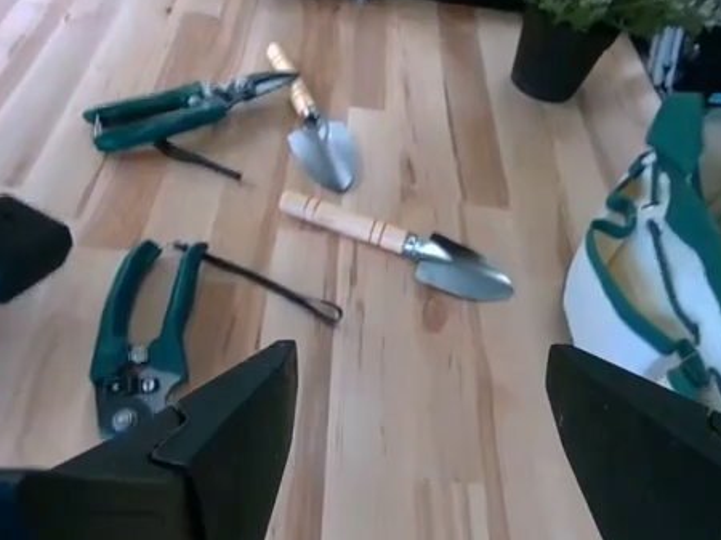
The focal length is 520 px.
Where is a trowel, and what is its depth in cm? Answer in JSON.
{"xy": [455, 270], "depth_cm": 36.6}
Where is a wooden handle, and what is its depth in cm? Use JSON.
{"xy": [305, 207], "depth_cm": 37.0}
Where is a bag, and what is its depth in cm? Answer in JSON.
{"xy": [668, 311], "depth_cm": 25.3}
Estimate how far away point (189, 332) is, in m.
0.316
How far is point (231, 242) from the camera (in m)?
0.358
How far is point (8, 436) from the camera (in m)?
0.268
